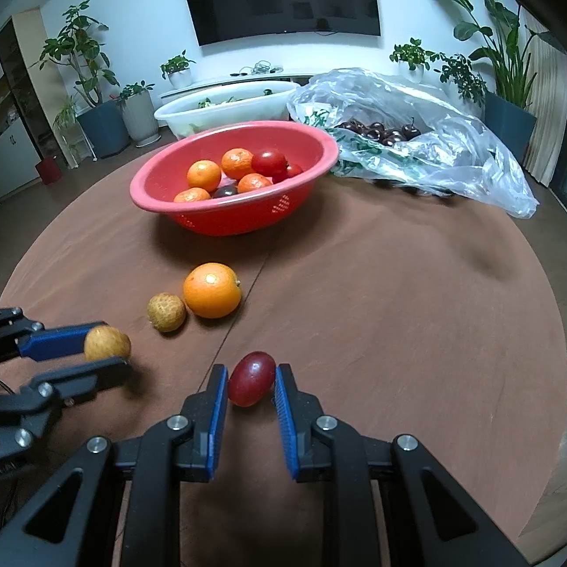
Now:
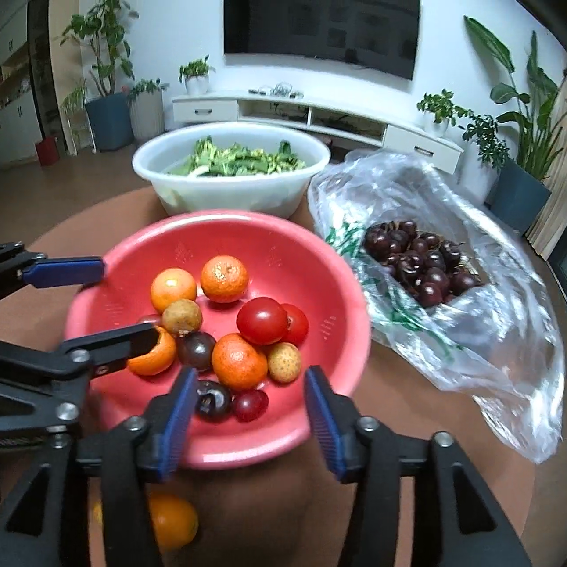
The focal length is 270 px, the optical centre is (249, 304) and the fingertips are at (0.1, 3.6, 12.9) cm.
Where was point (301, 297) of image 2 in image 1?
[294, 159]
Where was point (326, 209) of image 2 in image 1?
[300, 109]
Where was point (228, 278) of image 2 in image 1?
[241, 157]
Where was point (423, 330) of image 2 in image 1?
[383, 152]
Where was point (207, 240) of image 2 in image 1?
[220, 143]
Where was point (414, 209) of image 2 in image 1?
[371, 105]
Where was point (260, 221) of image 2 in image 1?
[255, 125]
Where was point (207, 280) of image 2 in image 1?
[226, 162]
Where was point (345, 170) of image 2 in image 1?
[310, 88]
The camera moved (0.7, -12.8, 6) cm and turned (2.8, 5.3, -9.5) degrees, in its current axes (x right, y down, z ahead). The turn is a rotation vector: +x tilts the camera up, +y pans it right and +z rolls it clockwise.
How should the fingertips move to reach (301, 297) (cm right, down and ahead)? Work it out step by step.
Match in image 1: (294, 159)
Lens distortion: too large to triangulate
Depth ~ 20.8 cm
Right of the camera = (x - centre x) * depth / focal length = (301 - 249) * 20.8 / 270 = 4.0 cm
Down from the camera = (y - centre y) * depth / focal length = (297 - 304) * 20.8 / 270 = -0.5 cm
Offset = (right, down, depth) - fingertips = (4.0, -0.5, 20.8) - (0.1, 3.6, 12.9) = (3.9, -4.1, 7.9) cm
Is that point where the fingertips would close? no
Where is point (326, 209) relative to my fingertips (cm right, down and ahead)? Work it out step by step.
Match in image 1: (300, 109)
Lens distortion: too large to triangulate
Depth ~ 21.4 cm
Right of the camera ~ 6.6 cm
Down from the camera ~ -8.1 cm
Offset = (right, down, depth) - fingertips = (6.6, -8.1, 21.4) - (0.1, 3.6, 12.9) = (6.5, -11.7, 8.5) cm
Is that point where the fingertips would close? no
